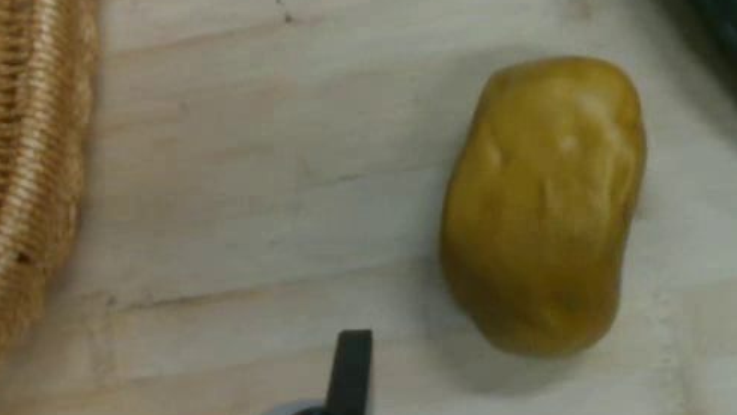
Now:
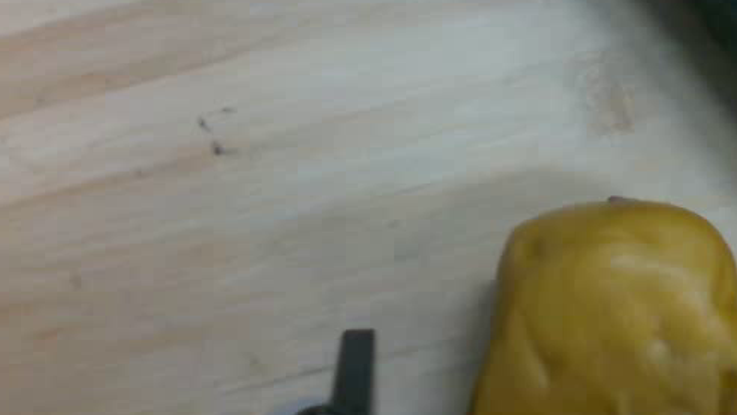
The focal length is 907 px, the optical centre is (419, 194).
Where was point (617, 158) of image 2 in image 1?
[578, 39]
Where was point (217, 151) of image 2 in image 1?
[287, 20]
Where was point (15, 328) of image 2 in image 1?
[139, 136]
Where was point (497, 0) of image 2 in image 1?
out of view
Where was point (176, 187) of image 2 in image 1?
[257, 44]
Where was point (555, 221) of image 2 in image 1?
[519, 67]
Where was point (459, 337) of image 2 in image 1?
[452, 160]
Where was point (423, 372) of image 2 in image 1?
[425, 183]
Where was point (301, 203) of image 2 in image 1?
[346, 60]
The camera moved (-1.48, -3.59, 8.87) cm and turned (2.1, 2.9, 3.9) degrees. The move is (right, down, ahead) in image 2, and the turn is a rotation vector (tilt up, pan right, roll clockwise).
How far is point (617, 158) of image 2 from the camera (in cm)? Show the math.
In image 1: (578, 39)
Lens distortion: small
Without the rotation = (578, 39) rotated by (-2.1, -2.9, -3.9) degrees = (521, 65)
Parallax in x = 521 - 617 = -96 px
Pixels from centre = 521 - 419 = 102 px
Depth = (focal length · move right - pixels from centre · move ahead) / parallax = (907 · (-1.48) - 102 · 8.87) / (-96) = (-1342.36 - 904.74) / (-96) = -2247.1 / (-96) = 23.4 cm
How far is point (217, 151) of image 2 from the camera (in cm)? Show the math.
In image 1: (287, 20)
Lens distortion: small
Without the rotation = (287, 20) rotated by (-2.1, -2.9, -3.9) degrees = (230, 64)
Parallax in y = 64 - 151 = -87 px
Pixels from centre = 64 - 194 = -130 px
Depth = (focal length · move down - pixels from centre · move ahead) / parallax = (907 · (-3.59) - (-130) · 8.87) / (-87) = (-3256.13 - (-1153.1)) / (-87) = -2103.03 / (-87) = 24.2 cm
